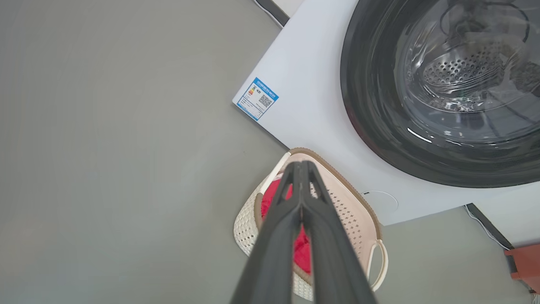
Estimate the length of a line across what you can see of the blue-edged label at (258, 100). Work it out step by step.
Actual size ≈ 7.1 cm
Opposite edges: (246, 90), (267, 108)
Apparent size = √((267 - 246)² + (108 - 90)²) = 28 px
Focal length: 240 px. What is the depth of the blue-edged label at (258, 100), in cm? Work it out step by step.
Distance = focal length × actual size / apparent size = 240 × 7.1 / 28 = 60.9 cm
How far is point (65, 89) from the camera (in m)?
0.39
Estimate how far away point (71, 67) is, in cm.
40.9
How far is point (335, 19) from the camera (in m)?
0.42
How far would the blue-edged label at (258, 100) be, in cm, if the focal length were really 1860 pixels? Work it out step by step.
Distance = focal length × actual size / apparent size = 1860 × 7.1 / 28 = 471.6 cm
